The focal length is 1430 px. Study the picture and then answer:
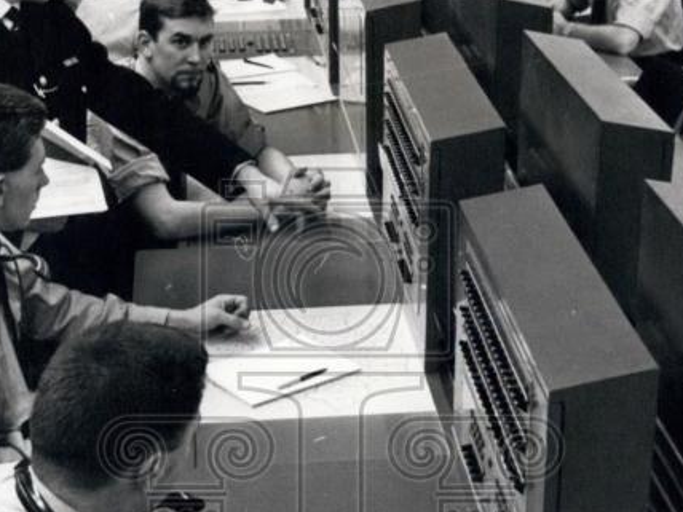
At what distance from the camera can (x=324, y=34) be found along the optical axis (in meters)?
4.38

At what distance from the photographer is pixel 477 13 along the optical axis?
2.62 meters

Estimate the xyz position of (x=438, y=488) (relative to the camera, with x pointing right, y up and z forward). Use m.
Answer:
(0.15, -0.35, 2.16)

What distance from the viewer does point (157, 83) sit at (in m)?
3.56

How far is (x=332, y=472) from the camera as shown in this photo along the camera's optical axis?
222 cm

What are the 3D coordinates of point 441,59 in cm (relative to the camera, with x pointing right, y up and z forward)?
(16, 32, 236)

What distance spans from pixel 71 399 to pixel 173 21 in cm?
197

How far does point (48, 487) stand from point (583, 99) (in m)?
0.85

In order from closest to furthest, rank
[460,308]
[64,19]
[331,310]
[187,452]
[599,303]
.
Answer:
[599,303], [460,308], [187,452], [331,310], [64,19]

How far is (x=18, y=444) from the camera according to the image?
2485 mm

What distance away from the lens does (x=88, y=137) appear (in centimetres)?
345

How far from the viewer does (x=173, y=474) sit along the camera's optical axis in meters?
2.22

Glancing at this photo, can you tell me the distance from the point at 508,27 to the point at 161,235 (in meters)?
1.10

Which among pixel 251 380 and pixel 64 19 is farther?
pixel 64 19

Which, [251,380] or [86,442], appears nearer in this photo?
[86,442]

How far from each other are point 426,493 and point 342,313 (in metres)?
0.68

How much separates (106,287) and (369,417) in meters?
1.11

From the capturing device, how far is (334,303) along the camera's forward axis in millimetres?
2803

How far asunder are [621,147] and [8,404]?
1223 millimetres

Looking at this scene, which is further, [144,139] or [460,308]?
[144,139]

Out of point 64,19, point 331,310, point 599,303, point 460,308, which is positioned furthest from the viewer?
point 64,19

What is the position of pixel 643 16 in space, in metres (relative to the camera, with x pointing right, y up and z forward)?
(0.93, 0.74, 4.40)

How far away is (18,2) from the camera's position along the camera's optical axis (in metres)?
3.20
